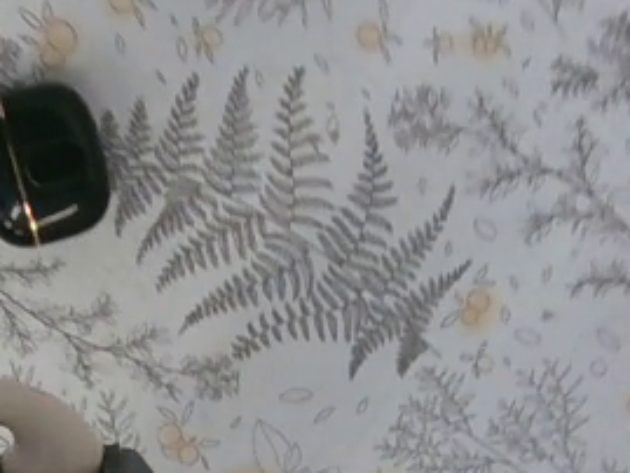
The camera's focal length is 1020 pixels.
pixel [307, 319] depth from viewpoint	38.6 cm
pixel [504, 17] to pixel [55, 305] dist	18.9 cm
depth of pixel [55, 305]	35.8 cm
pixel [174, 59] depth (from camera)	36.2 cm
pixel [504, 17] depth from viewpoint	39.5 cm
real distance pixel [174, 59] to pixel [385, 26]	7.6 cm
